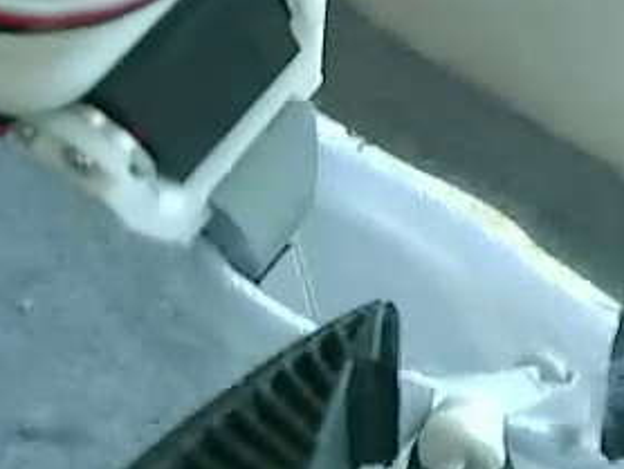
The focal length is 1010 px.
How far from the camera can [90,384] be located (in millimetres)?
430

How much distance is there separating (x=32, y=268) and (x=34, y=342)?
49 millimetres

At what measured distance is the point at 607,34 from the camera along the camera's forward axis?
589mm

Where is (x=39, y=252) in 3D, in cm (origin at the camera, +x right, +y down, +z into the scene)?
(-12.4, 0.7, 49.5)

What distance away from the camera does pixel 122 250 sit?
0.502 meters

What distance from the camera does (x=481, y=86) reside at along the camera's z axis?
0.684m

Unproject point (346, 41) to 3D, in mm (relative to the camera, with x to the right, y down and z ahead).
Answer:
(24, -138, 720)

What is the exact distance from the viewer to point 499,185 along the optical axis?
0.582 m

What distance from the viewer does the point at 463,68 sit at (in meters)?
0.703

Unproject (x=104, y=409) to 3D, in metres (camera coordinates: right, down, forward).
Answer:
(-0.079, 0.067, 0.420)

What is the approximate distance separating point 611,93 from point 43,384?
363 mm

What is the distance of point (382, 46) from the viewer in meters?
0.719

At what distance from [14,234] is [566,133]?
0.335 m

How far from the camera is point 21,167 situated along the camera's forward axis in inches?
21.67

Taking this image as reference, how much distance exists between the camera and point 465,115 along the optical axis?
64.7 centimetres
